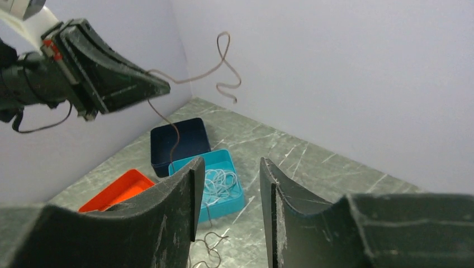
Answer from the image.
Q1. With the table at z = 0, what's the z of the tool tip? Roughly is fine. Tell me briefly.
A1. I'd estimate 473 mm.

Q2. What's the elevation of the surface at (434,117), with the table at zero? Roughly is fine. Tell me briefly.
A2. It's 218 mm up.

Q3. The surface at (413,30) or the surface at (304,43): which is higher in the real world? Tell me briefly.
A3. The surface at (413,30) is higher.

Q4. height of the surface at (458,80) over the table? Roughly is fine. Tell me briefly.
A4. Its height is 312 mm.

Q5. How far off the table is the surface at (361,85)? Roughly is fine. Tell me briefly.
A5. Its height is 247 mm.

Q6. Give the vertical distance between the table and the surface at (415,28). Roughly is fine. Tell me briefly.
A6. Its height is 395 mm.

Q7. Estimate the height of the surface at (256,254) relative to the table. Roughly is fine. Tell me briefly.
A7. Its height is 0 mm.

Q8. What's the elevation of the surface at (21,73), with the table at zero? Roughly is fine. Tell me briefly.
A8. It's 482 mm up.

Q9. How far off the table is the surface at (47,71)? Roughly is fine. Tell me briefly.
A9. It's 481 mm up.

